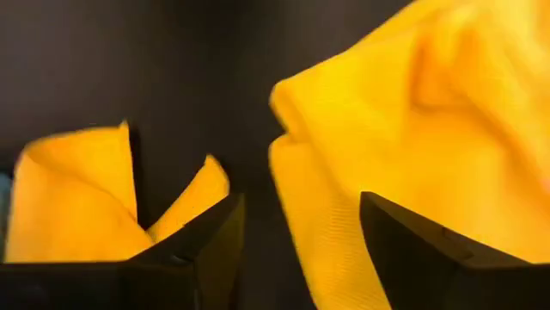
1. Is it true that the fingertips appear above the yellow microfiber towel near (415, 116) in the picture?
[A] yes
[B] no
B
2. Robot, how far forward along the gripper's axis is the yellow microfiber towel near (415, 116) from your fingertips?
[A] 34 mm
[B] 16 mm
A
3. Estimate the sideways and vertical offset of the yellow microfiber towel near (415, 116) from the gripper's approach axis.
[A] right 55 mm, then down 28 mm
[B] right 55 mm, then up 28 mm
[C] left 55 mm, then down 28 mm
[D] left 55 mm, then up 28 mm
B
